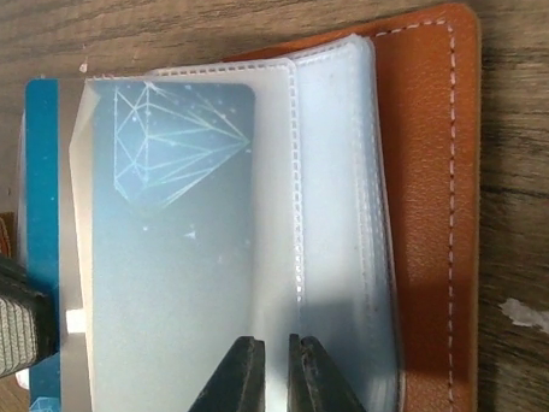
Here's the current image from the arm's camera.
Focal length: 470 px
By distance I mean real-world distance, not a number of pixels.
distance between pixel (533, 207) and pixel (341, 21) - 2.1 inches
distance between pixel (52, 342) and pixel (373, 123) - 3.5 inches
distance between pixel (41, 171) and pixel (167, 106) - 1.3 inches
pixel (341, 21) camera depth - 4.0 inches
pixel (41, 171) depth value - 4.1 inches
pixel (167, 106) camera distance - 3.8 inches
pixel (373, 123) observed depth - 3.3 inches
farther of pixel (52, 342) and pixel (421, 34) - pixel (52, 342)
